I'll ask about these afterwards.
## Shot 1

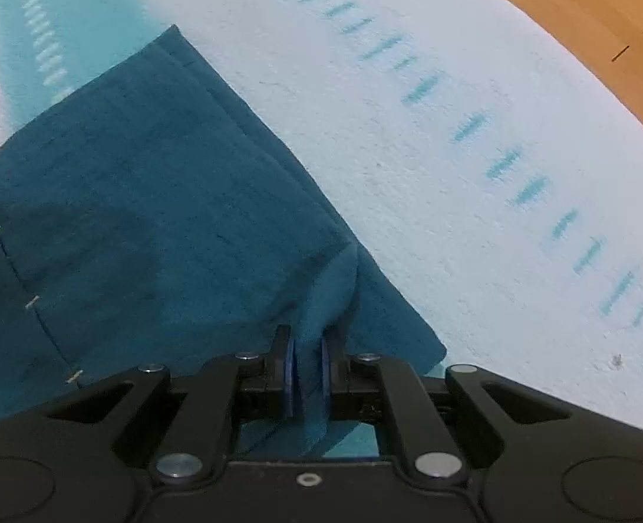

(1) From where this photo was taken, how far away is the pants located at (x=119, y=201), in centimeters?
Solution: 18 cm
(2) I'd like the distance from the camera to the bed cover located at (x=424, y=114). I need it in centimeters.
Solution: 21 cm
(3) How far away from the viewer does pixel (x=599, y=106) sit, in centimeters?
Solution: 21 cm
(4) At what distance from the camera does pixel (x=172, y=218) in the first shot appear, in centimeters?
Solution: 17 cm
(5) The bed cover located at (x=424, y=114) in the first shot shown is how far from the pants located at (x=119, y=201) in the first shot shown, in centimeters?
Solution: 15 cm
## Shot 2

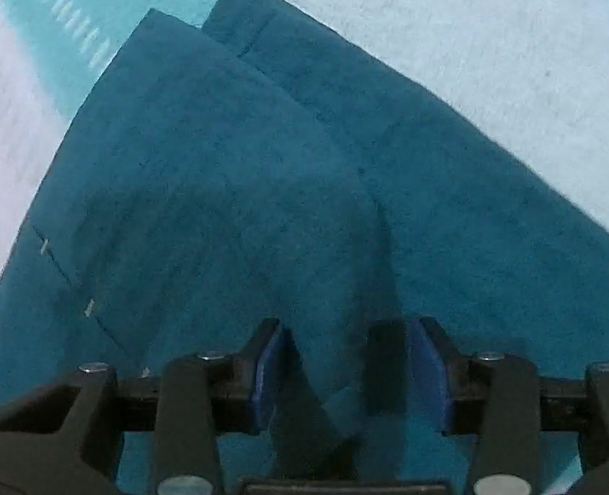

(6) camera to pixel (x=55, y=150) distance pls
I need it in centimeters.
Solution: 29 cm
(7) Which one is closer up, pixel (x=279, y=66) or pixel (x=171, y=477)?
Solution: pixel (x=171, y=477)
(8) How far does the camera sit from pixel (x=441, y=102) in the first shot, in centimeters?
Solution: 21 cm
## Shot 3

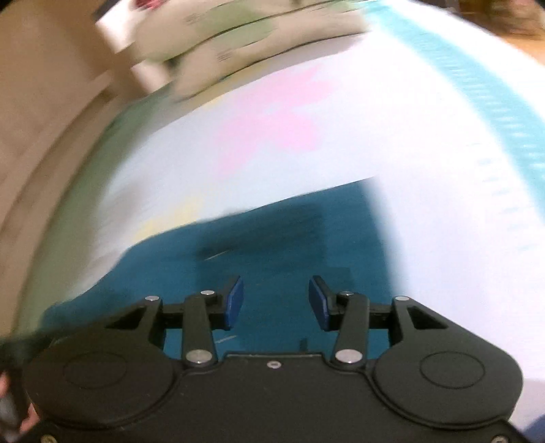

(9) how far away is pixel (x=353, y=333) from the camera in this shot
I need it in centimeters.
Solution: 7 cm
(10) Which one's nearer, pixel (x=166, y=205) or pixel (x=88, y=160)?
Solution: pixel (x=166, y=205)
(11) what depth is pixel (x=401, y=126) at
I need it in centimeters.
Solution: 26 cm
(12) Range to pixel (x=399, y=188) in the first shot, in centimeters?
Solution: 19 cm
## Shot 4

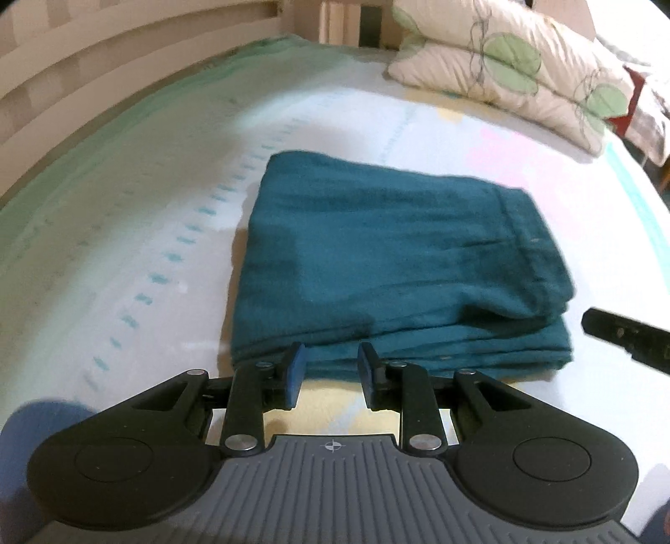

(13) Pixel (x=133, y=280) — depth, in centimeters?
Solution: 26 cm
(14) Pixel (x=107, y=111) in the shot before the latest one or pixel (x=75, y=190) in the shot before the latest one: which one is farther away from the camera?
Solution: pixel (x=107, y=111) in the shot before the latest one
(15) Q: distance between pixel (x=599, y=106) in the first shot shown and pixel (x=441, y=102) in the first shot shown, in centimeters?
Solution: 10 cm
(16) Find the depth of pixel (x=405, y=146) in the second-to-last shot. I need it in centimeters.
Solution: 24 cm
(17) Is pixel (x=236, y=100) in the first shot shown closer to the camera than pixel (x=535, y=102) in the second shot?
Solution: no
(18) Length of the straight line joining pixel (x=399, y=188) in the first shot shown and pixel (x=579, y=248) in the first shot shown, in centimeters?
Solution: 9 cm
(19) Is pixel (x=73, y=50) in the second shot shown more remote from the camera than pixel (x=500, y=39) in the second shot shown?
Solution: yes
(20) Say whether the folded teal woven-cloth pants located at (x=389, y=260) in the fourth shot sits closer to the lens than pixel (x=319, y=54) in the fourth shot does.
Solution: yes
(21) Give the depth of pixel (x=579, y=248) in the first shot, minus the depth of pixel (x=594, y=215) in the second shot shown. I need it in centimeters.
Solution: 3 cm
